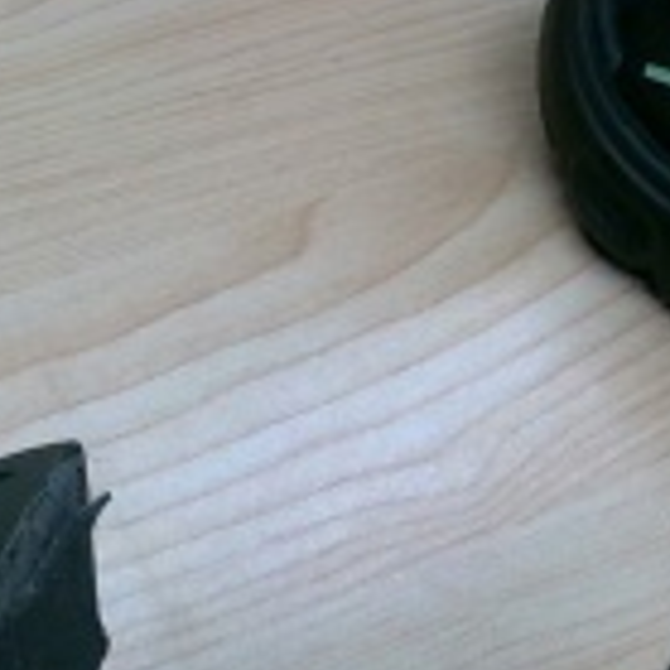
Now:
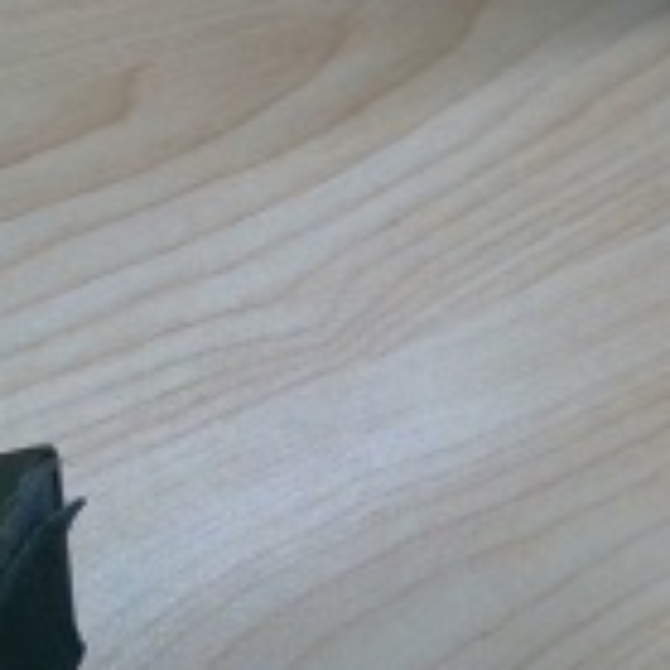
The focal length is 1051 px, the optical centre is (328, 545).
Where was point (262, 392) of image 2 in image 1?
[415, 553]
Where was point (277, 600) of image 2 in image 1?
out of view
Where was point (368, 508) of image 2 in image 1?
out of view
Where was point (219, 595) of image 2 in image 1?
out of view
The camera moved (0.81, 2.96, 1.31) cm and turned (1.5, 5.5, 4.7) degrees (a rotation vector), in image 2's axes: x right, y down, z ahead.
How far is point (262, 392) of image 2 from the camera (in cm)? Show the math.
Same point in image 1: (415, 553)
Lens distortion: small
Corrected for the turn = (415, 553) rotated by (-1.5, -5.5, -4.7) degrees = (316, 577)
Parallax in y = 577 − 392 = 185 px
Pixels from centre = 577 − 545 = 32 px
Depth = (focal length × move down − pixels from centre × move ahead) / parallax = (1051 × 2.96 − 32 × 1.31) / 185 = (3110.96 − 41.92) / 185 = 3069.04 / 185 = 16.6 cm
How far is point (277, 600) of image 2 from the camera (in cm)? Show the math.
Same point in image 1: out of view, so can't triangulate
Depth ≈ 14.7 cm
